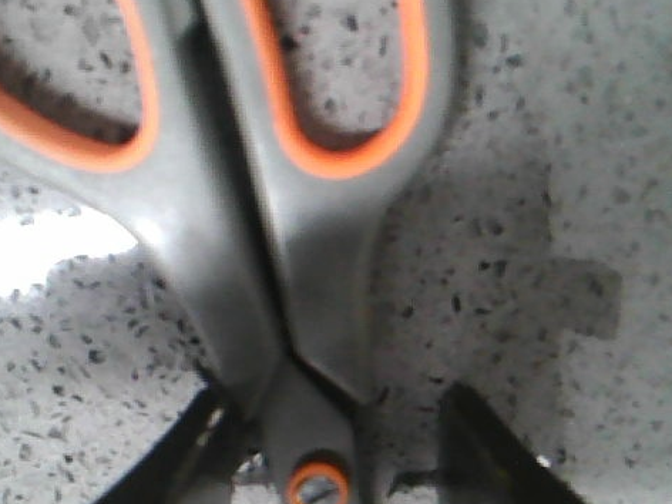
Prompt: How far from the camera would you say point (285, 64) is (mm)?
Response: 107 millimetres

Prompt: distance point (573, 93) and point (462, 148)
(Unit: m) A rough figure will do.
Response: 0.02 metres

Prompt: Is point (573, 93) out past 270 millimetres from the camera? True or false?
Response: false

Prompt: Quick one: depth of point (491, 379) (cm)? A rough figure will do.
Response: 12 centimetres

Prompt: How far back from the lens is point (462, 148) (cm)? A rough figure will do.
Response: 11 centimetres

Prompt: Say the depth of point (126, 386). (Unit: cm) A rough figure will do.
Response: 12 centimetres

